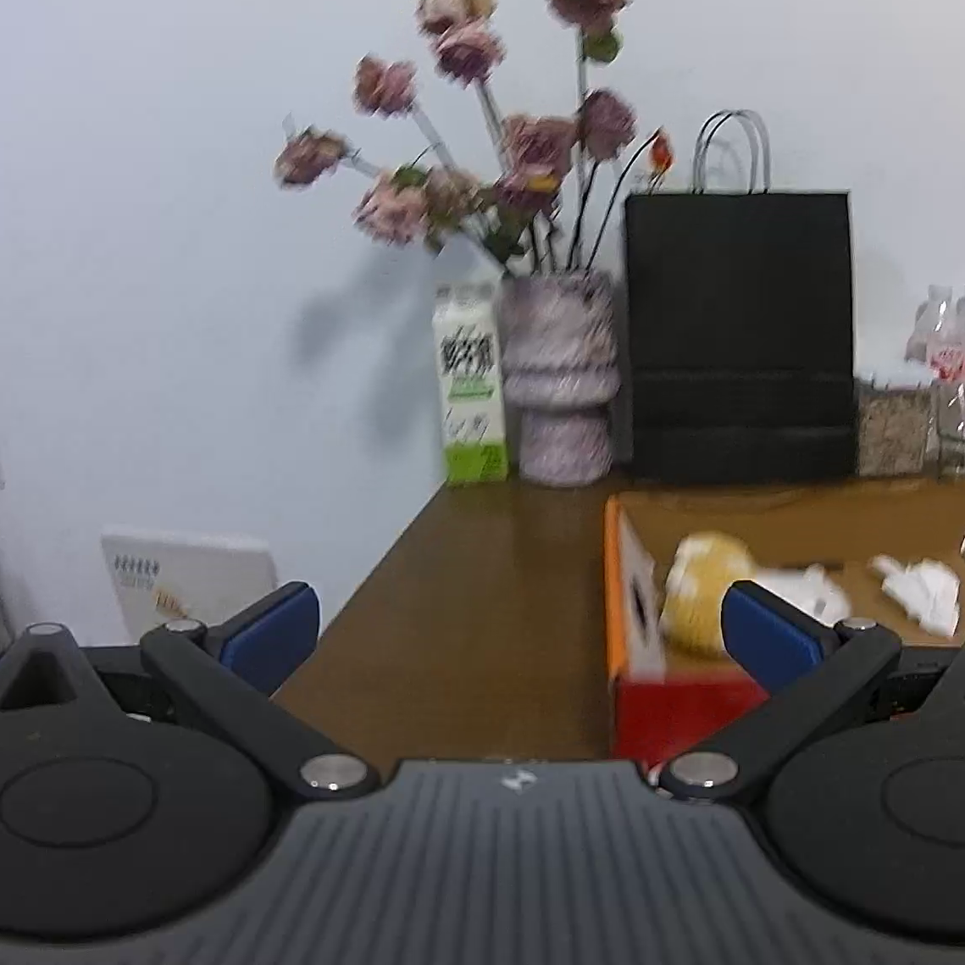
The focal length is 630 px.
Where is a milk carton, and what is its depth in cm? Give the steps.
Location: (463, 316)
Opposite edges: (440, 385), (501, 380)
Apparent size = √((501 - 440)² + (385 - 380)²) = 61 px
Physical size ≈ 7.1 cm
Distance = focal length · physical size / apparent size = 630 · 7.1 / 61 = 73.3 cm
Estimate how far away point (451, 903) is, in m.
0.041
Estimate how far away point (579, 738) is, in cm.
31.7
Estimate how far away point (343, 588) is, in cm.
95.6
